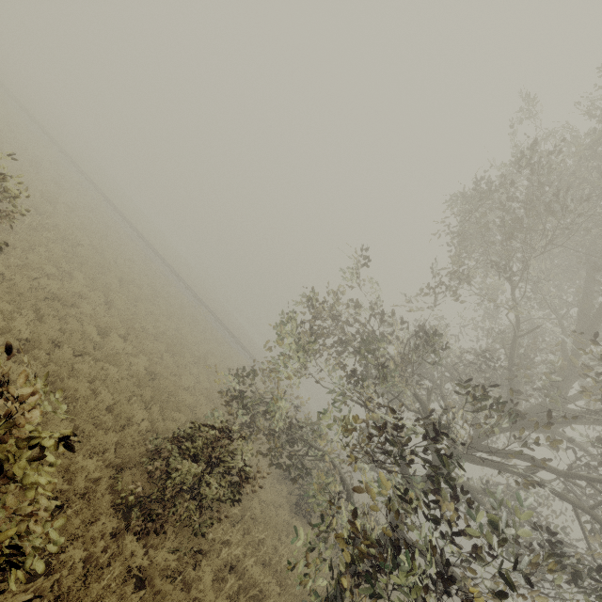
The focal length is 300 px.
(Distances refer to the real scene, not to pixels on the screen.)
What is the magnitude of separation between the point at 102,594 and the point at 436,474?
17.5ft

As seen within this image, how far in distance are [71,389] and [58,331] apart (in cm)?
235

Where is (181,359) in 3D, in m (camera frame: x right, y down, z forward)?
(-5.87, 2.88, 14.73)

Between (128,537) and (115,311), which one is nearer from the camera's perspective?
(128,537)

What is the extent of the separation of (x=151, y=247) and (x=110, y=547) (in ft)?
92.1

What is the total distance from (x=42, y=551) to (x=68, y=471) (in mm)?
1195

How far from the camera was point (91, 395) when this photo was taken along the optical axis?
7742 millimetres

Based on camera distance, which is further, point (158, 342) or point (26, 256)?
point (158, 342)

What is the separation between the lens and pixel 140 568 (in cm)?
599

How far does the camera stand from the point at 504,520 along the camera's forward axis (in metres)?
3.66

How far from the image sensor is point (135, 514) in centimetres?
625

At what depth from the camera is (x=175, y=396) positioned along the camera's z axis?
12.1m

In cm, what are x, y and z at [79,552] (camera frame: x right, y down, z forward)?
(-358, 406, 486)

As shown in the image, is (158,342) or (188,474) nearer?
(188,474)

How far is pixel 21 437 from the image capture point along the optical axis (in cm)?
286

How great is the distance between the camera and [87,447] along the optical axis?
651cm

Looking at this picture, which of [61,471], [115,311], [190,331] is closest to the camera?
[61,471]

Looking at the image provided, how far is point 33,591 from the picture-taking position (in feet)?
14.1

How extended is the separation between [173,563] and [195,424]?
2.55 meters

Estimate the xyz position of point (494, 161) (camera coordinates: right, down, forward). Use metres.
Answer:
(8.87, -6.41, 13.81)

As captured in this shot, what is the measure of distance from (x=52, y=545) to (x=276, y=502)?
1149 cm

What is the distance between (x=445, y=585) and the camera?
12.2ft

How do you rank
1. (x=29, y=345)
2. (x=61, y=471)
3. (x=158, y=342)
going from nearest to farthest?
(x=61, y=471)
(x=29, y=345)
(x=158, y=342)
